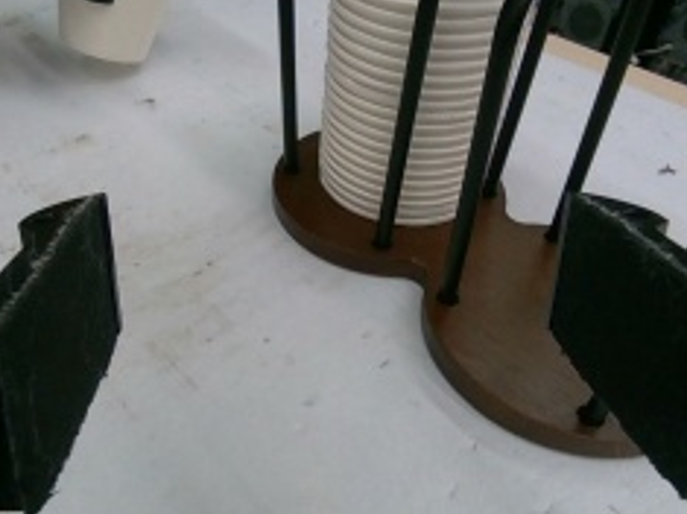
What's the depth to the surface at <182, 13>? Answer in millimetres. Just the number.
461

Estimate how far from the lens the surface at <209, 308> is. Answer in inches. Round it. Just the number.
10

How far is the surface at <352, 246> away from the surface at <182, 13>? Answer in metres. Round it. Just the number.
0.29

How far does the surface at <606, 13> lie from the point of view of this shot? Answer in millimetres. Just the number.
1455

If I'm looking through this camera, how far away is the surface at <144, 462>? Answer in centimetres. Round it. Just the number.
20

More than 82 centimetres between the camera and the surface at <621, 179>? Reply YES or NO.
NO

